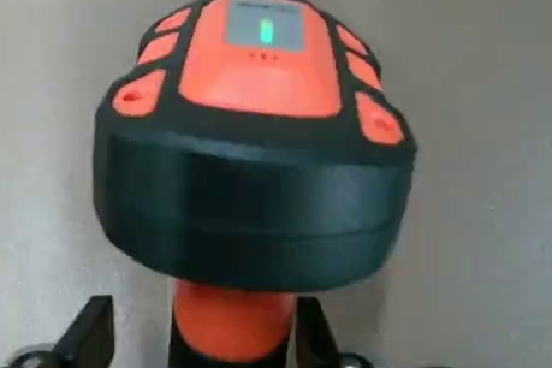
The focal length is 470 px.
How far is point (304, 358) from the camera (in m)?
0.122
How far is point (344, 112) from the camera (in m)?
0.094
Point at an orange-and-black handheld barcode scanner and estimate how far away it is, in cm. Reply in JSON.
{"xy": [255, 150], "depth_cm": 8.1}
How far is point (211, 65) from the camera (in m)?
0.102
